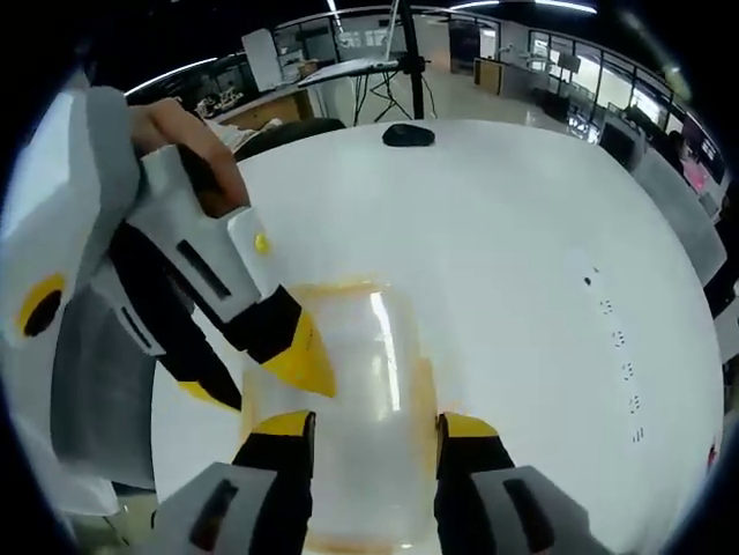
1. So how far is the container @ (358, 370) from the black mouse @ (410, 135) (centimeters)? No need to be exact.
41 centimeters
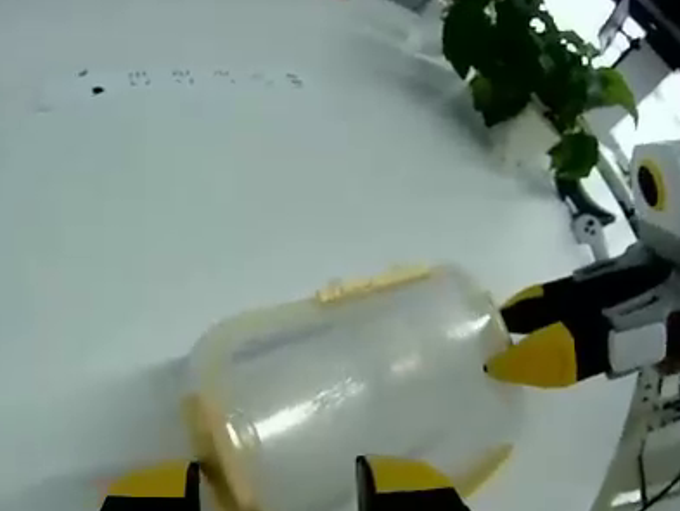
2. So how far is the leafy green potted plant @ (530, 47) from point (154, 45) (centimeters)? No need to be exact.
48 centimeters
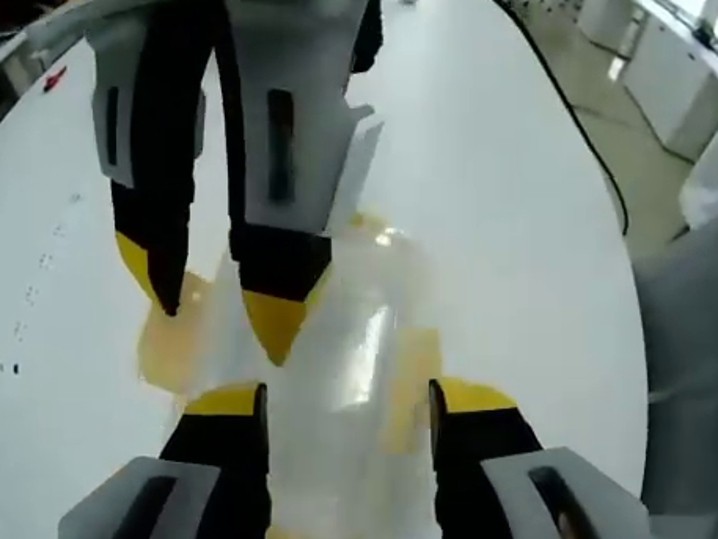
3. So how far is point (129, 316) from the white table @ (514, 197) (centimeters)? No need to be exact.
36 centimeters
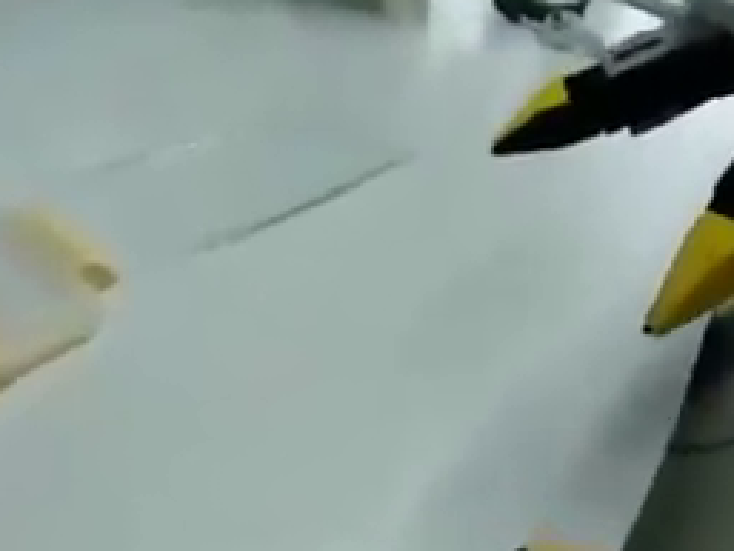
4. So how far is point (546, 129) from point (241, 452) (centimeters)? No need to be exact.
20 centimeters
